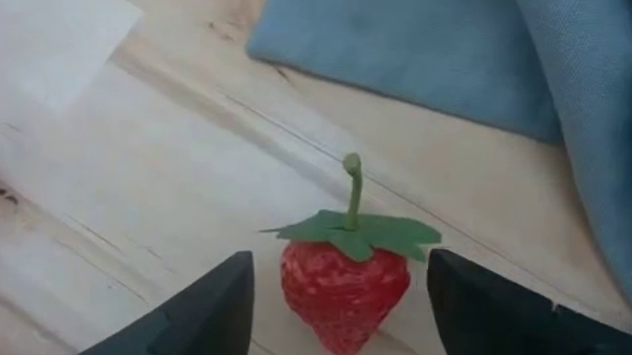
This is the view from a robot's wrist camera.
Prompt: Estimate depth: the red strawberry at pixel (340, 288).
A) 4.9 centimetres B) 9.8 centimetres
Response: B)

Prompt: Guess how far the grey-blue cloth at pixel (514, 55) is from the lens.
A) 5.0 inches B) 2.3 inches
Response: A)

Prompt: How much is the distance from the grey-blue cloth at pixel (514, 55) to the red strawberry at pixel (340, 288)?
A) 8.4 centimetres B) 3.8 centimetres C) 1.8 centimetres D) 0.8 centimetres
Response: A)

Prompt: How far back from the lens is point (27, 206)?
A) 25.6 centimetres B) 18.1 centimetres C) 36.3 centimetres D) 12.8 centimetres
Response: D)

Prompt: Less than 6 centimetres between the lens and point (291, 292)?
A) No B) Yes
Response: A)

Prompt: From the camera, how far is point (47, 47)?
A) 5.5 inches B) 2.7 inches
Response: A)

